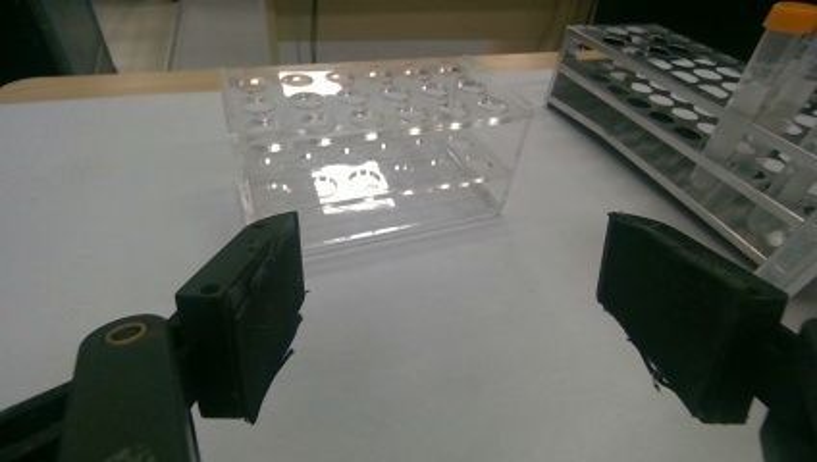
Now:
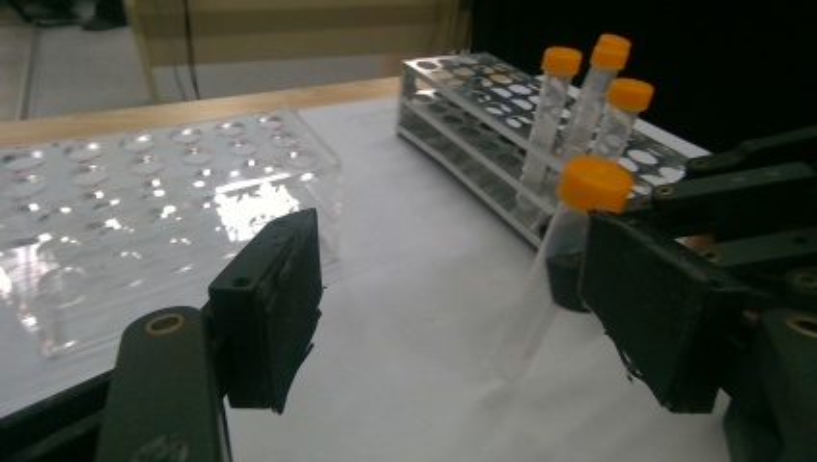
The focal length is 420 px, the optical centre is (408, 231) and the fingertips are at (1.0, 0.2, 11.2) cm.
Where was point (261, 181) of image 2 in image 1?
[452, 122]
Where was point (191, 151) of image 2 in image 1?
[384, 89]
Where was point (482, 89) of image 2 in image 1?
[659, 58]
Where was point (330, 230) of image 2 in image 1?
[501, 182]
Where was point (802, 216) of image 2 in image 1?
out of view
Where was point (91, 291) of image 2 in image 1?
[292, 210]
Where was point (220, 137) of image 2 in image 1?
[411, 80]
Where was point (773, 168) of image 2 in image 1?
out of view
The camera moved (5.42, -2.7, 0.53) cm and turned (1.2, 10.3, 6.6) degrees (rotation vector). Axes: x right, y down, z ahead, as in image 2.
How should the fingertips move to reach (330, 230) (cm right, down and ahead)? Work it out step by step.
In image 1: (501, 182)
Lens distortion: small
Without the rotation = (501, 182) rotated by (-1.2, -10.3, -6.6) degrees = (419, 186)
Parallax in x = 419 - 330 = 89 px
Pixels from centre = 419 - 408 = 11 px
Depth = (focal length * move right - pixels from centre * move ahead) / parallax = (420 * 5.42 - 11 * 0.53) / 89 = (2276.4 - 5.83) / 89 = 2270.57 / 89 = 25.5 cm
Right of the camera = (x - centre x) * depth / focal length = (330 - 408) * 25.5 / 420 = -4.7 cm
Down from the camera = (y - centre y) * depth / focal length = (230 - 231) * 25.5 / 420 = -0.1 cm
Offset = (right, down, depth) - fingertips = (-4.7, -0.1, 25.5) - (1.0, 0.2, 11.2) = (-5.7, -0.3, 14.3) cm
Would closing now pinch that exact spot? no
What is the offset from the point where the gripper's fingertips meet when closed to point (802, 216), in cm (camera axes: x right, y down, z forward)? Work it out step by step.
In image 1: out of view, so can't triangulate
Depth ≈ 14.7 cm
Right of the camera = (x - centre x) * depth / focal length = (802 - 408) * 14.7 / 420 = 13.8 cm
Down from the camera = (y - centre y) * depth / focal length = (216 - 231) * 14.7 / 420 = -0.5 cm
Offset = (right, down, depth) - fingertips = (13.8, -0.5, 14.7) - (1.0, 0.2, 11.2) = (12.8, -0.7, 3.5) cm
Would closing now pinch that exact spot? no
